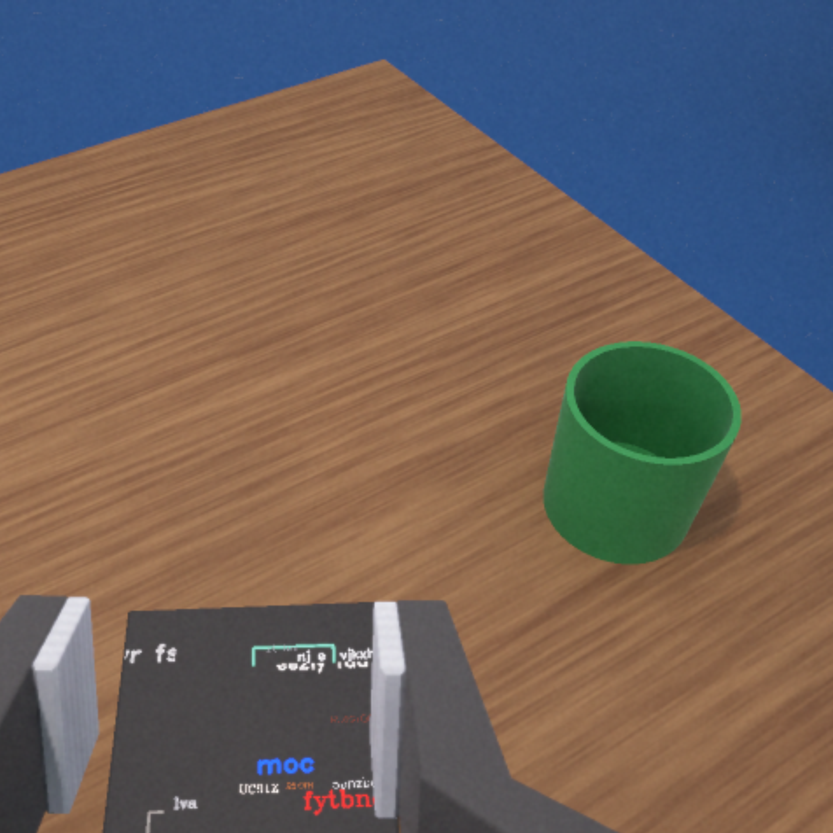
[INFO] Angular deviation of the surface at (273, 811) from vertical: 90°
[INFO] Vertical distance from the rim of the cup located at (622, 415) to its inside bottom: 46 mm
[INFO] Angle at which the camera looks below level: 47°
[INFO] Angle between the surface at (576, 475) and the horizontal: 89°
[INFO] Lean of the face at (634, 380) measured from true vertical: 1°
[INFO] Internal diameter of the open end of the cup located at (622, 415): 49 mm
